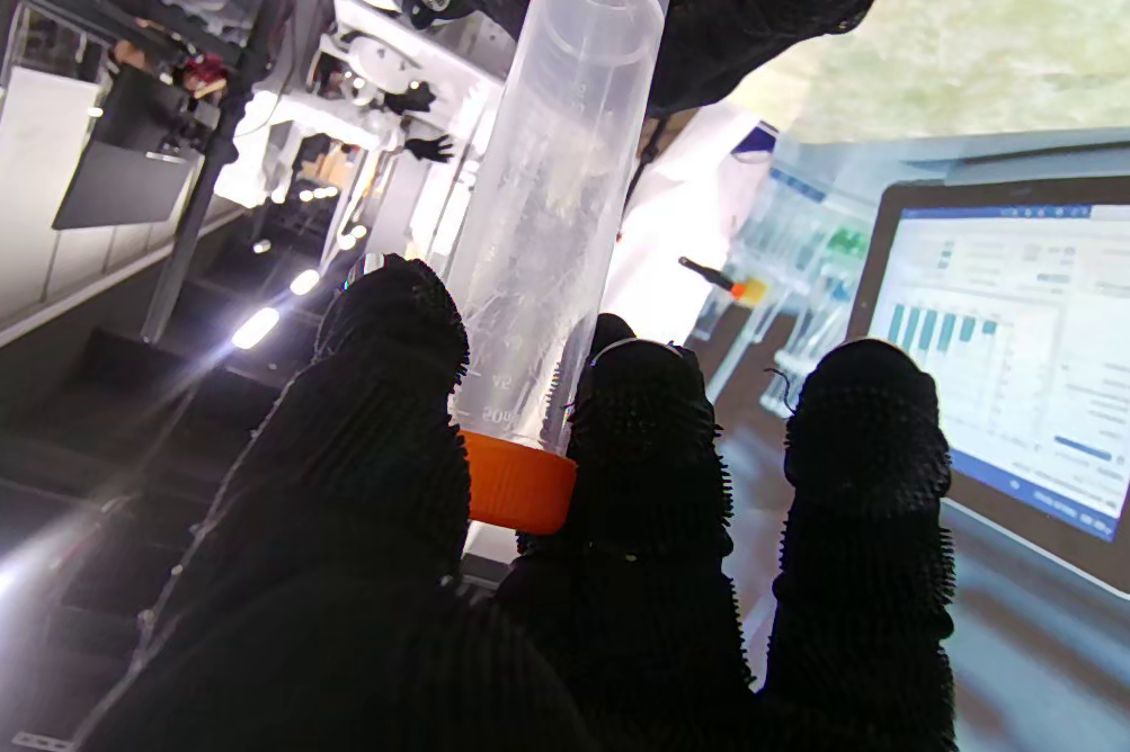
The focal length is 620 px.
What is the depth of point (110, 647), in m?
2.769
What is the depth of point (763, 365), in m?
0.942
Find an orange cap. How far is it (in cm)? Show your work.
Position in the image: (515, 483)
Edges: (499, 527), (521, 443)
Span in the image = sqrt((521 - 499)**2 + (527 - 443)**2) = 87 px
Actual span ~ 1.6 cm
Depth = focal length * actual span / span in the image = 620 * 1.6 / 87 = 11.4 cm
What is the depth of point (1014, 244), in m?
0.679
